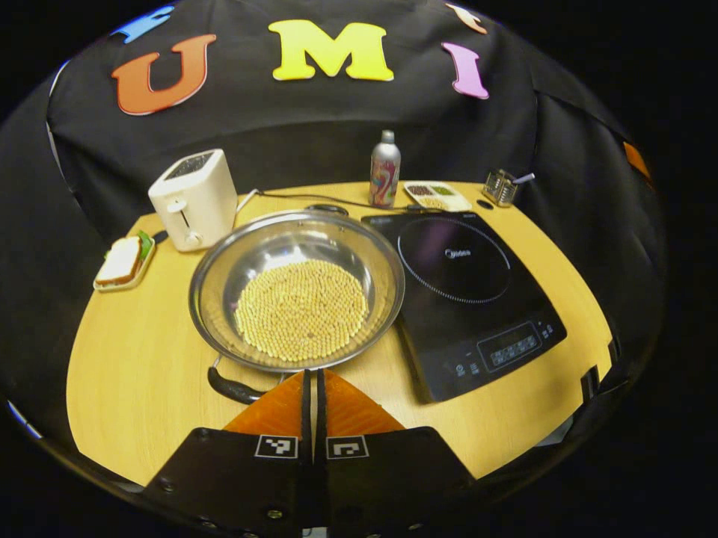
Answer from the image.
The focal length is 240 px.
1. In terms of distance from the camera, does pixel 252,362 exceed the flat black induction cooktop @ 464,291? Yes or no?
No.
2. Please tell me the depth of the round wooden table @ 143,359 as seen from the camera.
208 millimetres.
3. Between the flat black induction cooktop @ 464,291 and the white toaster @ 196,197, what's the distance?
426 millimetres.
4. hey which is further back, the divided white dish @ 437,196 or the white toaster @ 196,197
The divided white dish.
5. Can you see whether pixel 233,295 or the slim metal bottle @ 384,170 is farther from the camera?
The slim metal bottle @ 384,170.
6. Quick one: depth of pixel 204,216?
334 millimetres.
7. is pixel 393,239 nearer to camera compared to pixel 468,317
Yes or no?
No.
8. the depth at the small tray @ 135,280?
289 millimetres.
